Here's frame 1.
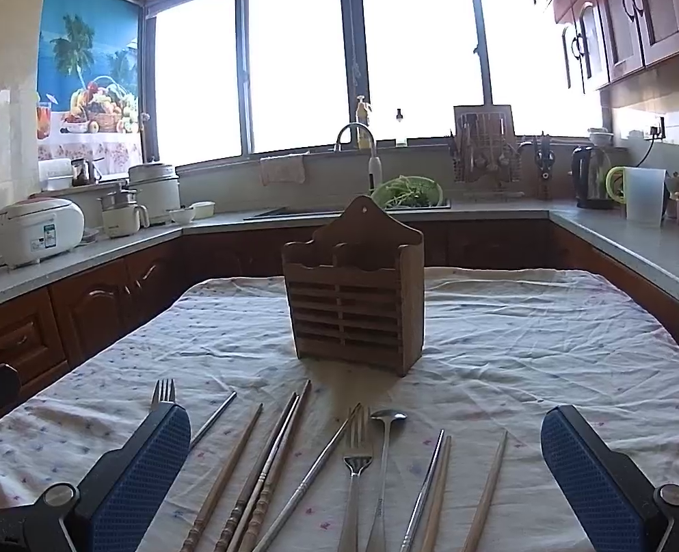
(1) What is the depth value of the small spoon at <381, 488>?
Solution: 0.28 m
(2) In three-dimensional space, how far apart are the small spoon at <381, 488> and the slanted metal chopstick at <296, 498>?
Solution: 0.06 m
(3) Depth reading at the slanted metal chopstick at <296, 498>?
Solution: 0.27 m
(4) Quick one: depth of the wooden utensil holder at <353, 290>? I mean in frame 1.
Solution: 0.45 m
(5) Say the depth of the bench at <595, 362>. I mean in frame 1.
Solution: 0.40 m
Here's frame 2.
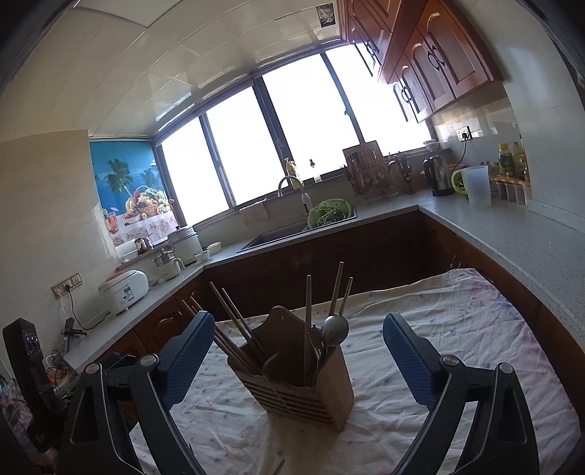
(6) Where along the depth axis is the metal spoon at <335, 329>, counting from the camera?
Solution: 0.23 m
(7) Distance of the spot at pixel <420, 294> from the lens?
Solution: 0.46 m
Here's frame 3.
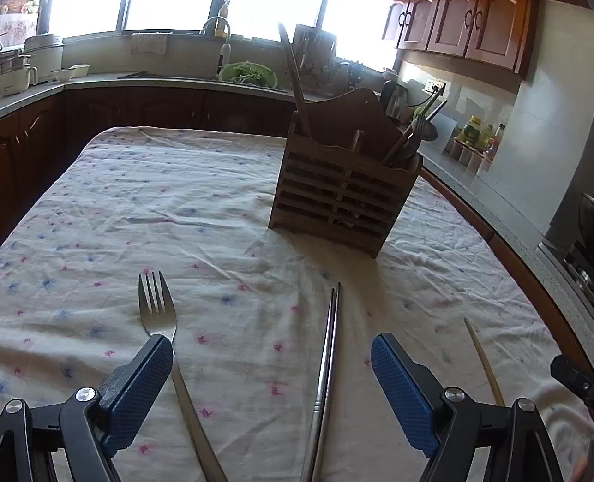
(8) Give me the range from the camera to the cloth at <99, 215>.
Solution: 0.27 m
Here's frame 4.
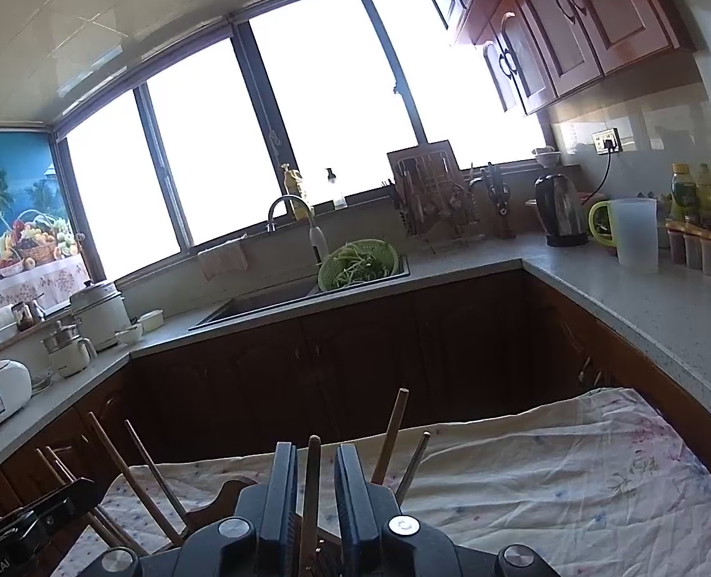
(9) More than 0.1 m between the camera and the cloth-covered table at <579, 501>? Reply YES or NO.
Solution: YES
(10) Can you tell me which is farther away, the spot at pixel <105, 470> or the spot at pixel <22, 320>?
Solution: The spot at pixel <22, 320>
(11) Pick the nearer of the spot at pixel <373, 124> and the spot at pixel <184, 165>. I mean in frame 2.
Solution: The spot at pixel <373, 124>
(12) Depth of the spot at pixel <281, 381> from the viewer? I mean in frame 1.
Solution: 0.45 m
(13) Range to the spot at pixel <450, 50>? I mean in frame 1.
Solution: 1.91 m
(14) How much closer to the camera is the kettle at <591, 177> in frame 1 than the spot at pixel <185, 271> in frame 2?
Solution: 0.25 m
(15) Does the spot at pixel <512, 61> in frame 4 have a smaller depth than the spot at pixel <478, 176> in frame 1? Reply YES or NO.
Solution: YES
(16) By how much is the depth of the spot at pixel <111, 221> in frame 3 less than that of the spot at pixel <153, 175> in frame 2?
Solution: 1.69 m
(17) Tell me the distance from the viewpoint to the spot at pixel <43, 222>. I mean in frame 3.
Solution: 0.23 m
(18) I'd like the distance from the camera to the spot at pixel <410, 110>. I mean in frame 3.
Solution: 1.51 m
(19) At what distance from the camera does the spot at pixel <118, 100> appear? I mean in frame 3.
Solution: 0.98 m
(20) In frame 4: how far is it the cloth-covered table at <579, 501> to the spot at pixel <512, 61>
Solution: 1.45 m
